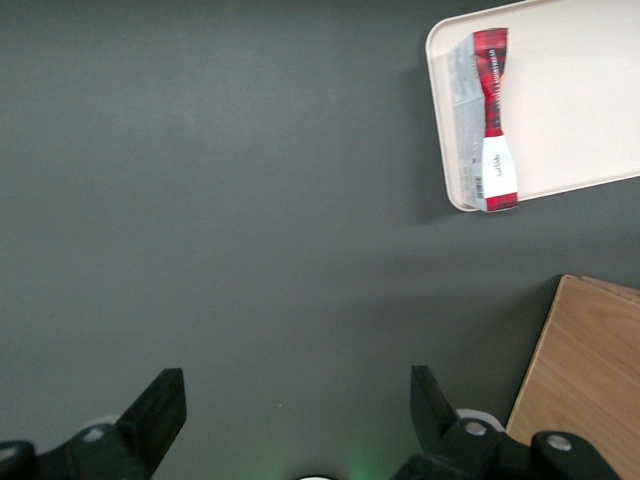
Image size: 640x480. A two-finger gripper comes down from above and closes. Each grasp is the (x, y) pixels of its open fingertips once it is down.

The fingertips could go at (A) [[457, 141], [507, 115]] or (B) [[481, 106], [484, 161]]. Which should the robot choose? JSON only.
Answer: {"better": "A", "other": "too_narrow"}

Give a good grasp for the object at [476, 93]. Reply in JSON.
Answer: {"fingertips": [[456, 134], [512, 125]]}

